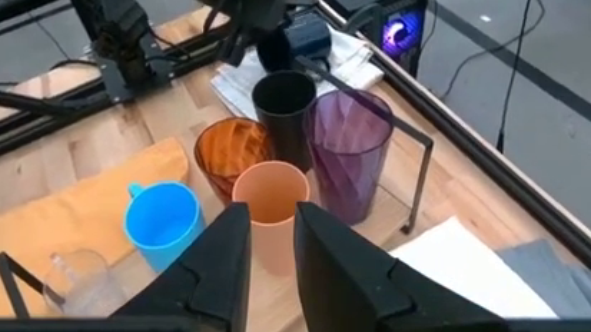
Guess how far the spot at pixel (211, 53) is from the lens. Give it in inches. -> 34.0 inches
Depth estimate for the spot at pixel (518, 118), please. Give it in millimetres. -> 1836 millimetres
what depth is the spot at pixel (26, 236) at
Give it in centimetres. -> 64.4 centimetres
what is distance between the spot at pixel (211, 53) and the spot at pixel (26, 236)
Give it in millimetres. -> 452 millimetres
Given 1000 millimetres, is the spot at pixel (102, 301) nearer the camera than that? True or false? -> true
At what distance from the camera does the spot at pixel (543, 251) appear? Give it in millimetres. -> 592 millimetres
